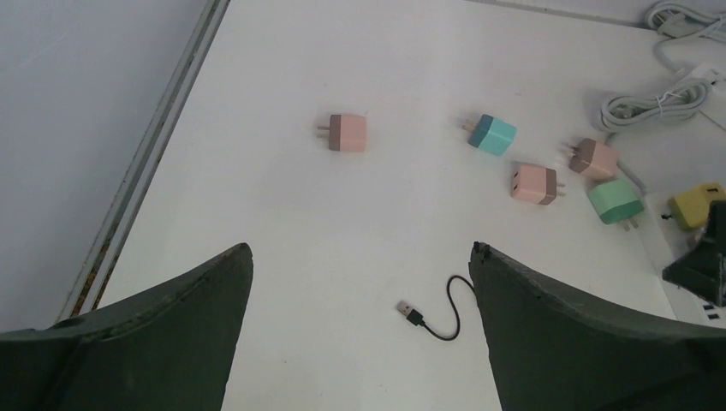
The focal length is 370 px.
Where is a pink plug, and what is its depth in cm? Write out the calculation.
Location: (348, 126)
Opposite edges: (342, 115), (342, 151)
Apparent size = 151 − 115 = 36 px
Physical size ≈ 4.5 cm
Depth = focal length × physical size / apparent size = 370 × 4.5 / 36 = 46.2 cm
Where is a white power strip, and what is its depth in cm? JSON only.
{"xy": [663, 239], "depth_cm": 44.3}
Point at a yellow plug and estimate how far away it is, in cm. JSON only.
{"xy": [689, 205], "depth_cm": 41.8}
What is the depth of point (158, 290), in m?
0.095
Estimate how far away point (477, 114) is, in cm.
50.2
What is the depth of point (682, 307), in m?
0.400
